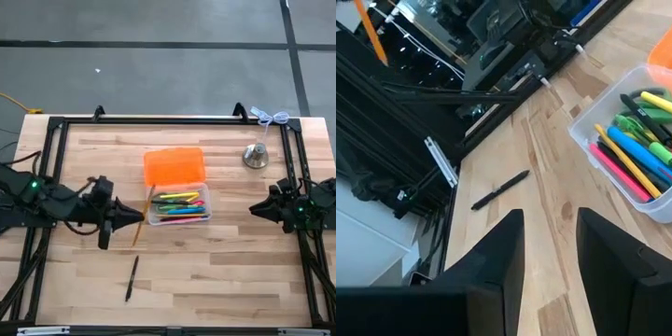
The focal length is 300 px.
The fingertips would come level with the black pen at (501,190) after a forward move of 39.2 cm.
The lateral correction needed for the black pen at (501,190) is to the left.
